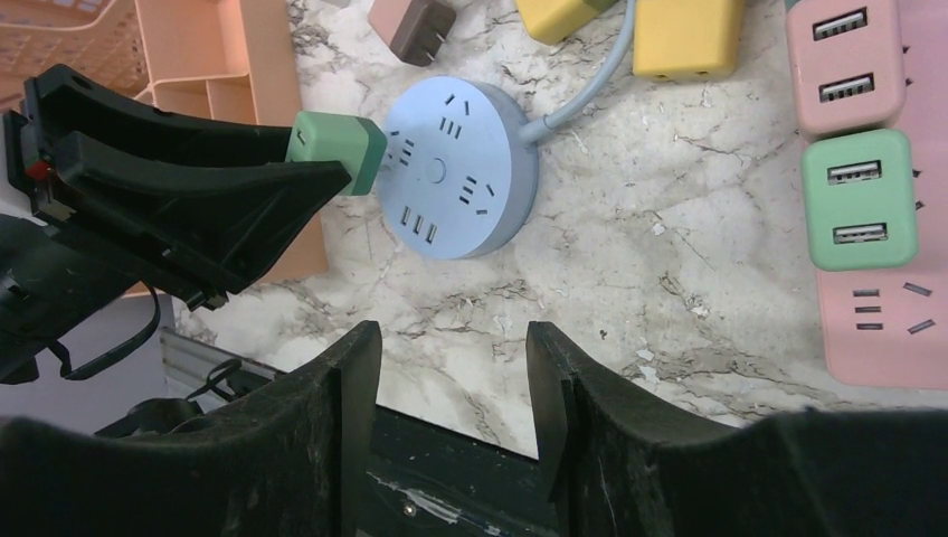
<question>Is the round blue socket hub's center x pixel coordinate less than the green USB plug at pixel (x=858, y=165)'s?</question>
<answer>yes</answer>
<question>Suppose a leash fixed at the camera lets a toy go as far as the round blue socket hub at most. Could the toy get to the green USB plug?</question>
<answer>yes</answer>
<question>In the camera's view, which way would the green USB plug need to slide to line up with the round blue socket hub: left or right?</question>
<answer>left</answer>
